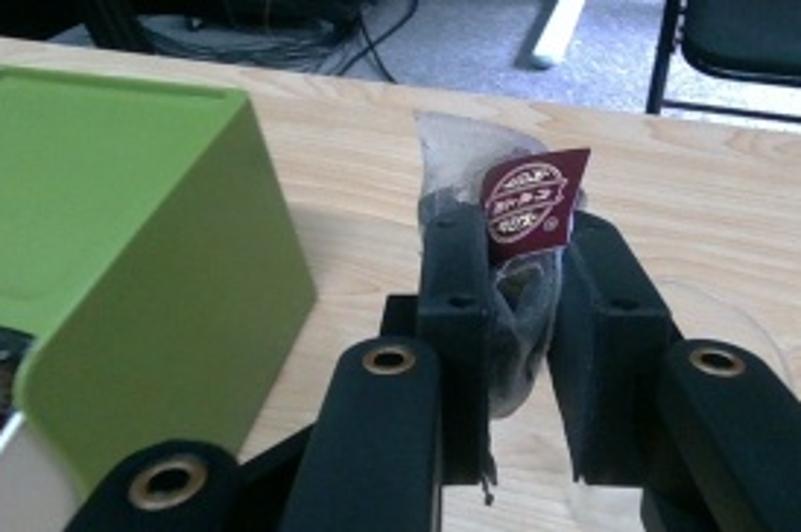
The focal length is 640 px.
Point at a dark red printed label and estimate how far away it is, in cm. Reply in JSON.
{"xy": [527, 197], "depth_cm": 9.7}
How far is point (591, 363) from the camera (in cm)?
7.9
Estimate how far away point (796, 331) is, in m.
0.305
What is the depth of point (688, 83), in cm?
146.3
